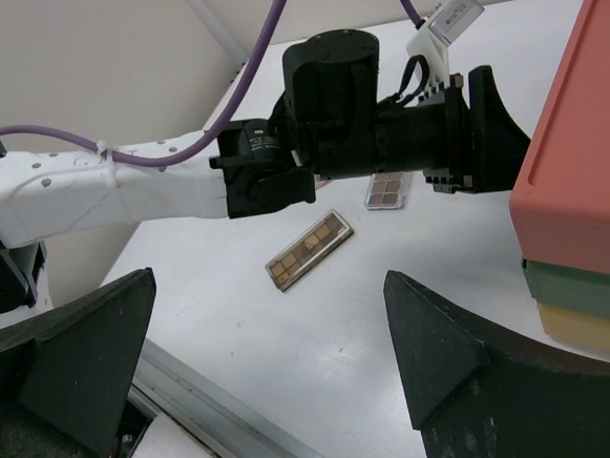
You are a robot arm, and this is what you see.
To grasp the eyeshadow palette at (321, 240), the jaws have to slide right.
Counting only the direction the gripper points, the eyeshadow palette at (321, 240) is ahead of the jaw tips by 27.2 centimetres.
